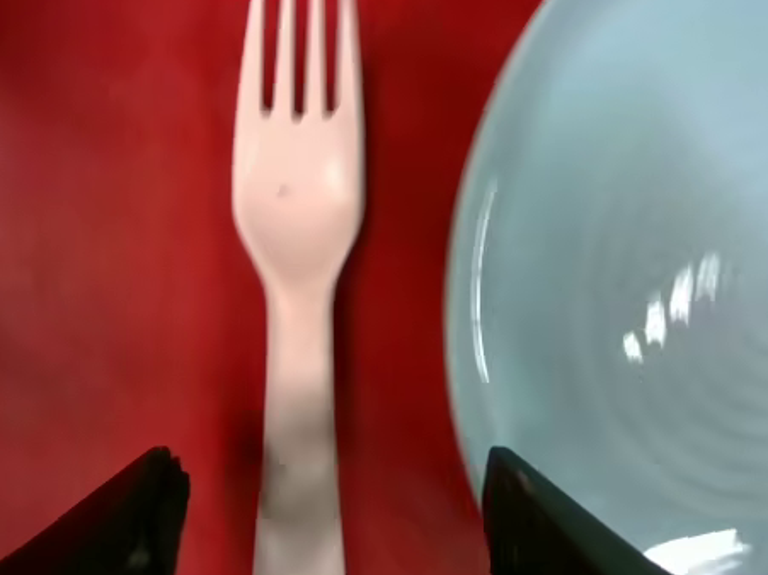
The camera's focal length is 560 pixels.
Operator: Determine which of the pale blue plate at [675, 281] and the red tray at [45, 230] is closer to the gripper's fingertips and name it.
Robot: The red tray
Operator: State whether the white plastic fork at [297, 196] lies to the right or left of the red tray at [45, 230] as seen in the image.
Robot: Right
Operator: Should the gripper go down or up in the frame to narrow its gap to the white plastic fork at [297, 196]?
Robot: Up
